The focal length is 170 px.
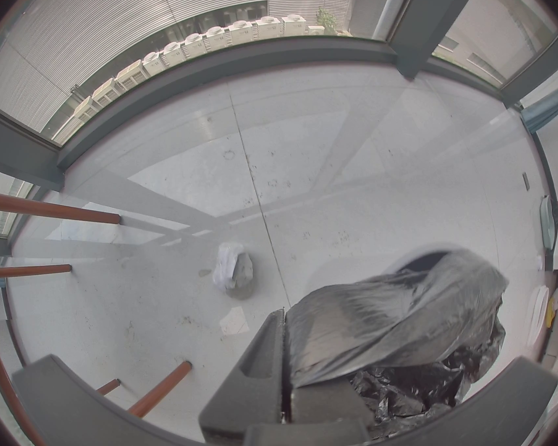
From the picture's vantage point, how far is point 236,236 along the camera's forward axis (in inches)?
14.37

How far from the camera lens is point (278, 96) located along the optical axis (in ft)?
1.374

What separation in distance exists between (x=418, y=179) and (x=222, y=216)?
1.727 ft

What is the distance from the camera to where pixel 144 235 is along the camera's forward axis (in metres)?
0.361

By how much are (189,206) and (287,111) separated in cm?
35.4

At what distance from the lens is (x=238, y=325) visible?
336mm

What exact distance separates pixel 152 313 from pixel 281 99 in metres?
0.666

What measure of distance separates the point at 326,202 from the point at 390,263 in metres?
0.216

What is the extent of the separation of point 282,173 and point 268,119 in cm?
16.3

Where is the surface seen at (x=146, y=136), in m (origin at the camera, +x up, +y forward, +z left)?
(0.264, 0.401, 0.402)

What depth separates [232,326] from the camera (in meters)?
0.335

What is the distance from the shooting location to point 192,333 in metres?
0.330

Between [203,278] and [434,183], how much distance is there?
2.193ft

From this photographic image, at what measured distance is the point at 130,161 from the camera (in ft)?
1.270

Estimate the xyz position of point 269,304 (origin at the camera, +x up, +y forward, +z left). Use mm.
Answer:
(-176, 345, 22)

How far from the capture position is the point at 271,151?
0.393 meters

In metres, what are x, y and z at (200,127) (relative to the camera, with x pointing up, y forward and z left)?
(0.262, 0.404, 0.213)

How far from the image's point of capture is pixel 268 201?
37.6 centimetres
